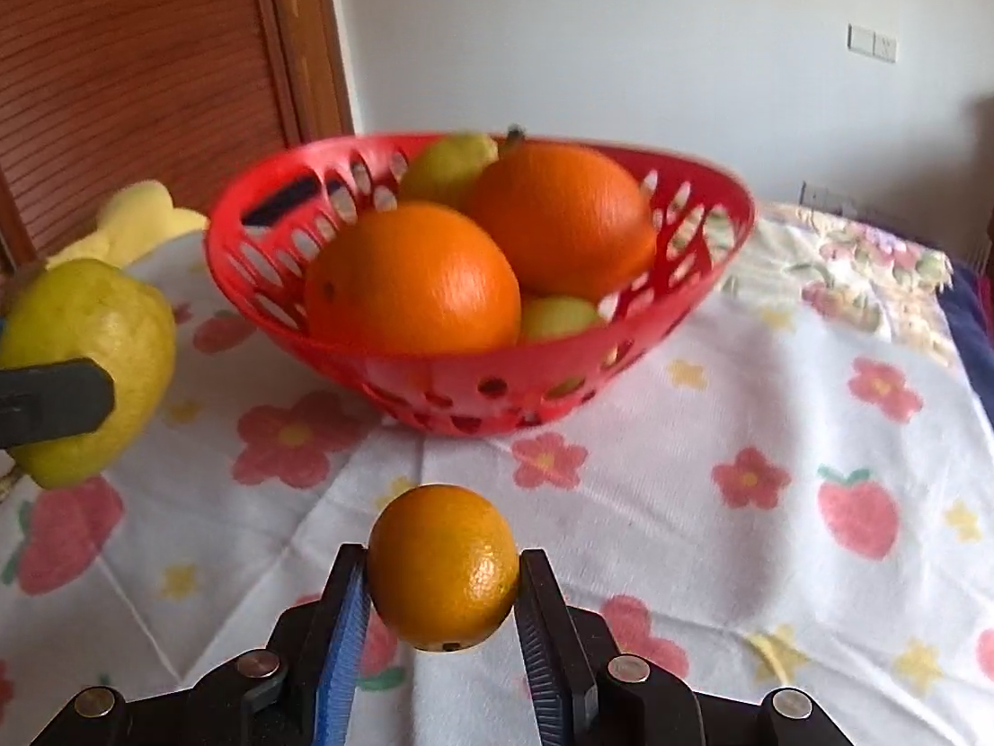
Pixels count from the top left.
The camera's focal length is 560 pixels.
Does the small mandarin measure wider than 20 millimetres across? yes
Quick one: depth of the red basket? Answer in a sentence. In this image, the depth of the red basket is roughly 177 millimetres.
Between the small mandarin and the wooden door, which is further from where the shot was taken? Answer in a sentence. Looking at the wooden door and the small mandarin, the one further back is the wooden door.
